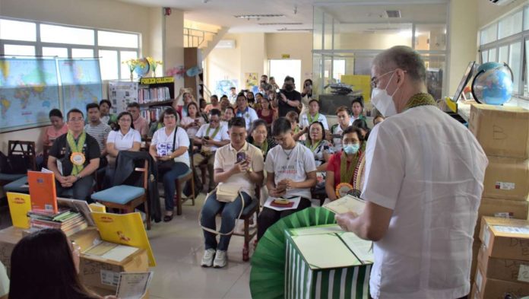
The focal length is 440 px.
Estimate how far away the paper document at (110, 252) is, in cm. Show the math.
Opposite edges: (81, 252), (139, 249)
True span ~ 35.1 cm
Span in the image = sqrt((139 - 81)**2 + (252 - 249)**2) = 58 px
Depth = focal length * true span / span in the image = 440 * 35.1 / 58 = 266.3 cm
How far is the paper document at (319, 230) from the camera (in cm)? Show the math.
Opposite edges: (289, 232), (341, 228)
True span ~ 24.4 cm
Span in the image = sqrt((341 - 289)**2 + (232 - 228)**2) = 52 px
Depth = focal length * true span / span in the image = 440 * 24.4 / 52 = 206.5 cm
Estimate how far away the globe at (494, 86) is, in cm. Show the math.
Opposite edges: (492, 61), (492, 104)
True span ~ 30.5 cm
Span in the image = 104 - 61 = 43 px
Depth = focal length * true span / span in the image = 440 * 30.5 / 43 = 312.1 cm
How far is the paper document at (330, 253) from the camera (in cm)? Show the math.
Opposite edges: (292, 237), (361, 264)
True span ~ 31.2 cm
Span in the image = sqrt((361 - 292)**2 + (264 - 237)**2) = 74 px
Depth = focal length * true span / span in the image = 440 * 31.2 / 74 = 185.5 cm
